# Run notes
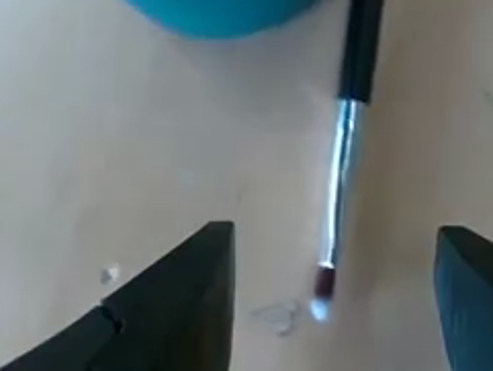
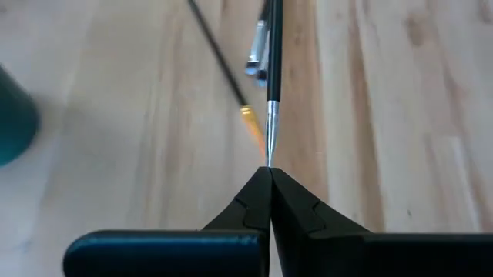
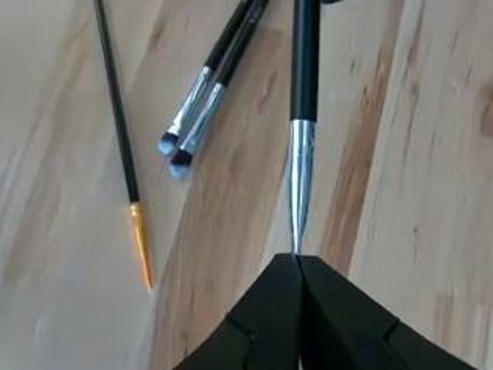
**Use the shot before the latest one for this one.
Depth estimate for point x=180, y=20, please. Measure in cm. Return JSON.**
{"value_cm": 19.4}

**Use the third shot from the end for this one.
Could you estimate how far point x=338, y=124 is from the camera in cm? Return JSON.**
{"value_cm": 12.5}

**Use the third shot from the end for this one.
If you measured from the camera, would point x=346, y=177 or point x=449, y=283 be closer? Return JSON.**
{"value": "point x=449, y=283"}

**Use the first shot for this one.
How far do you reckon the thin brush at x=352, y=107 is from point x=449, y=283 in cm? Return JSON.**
{"value_cm": 4.2}

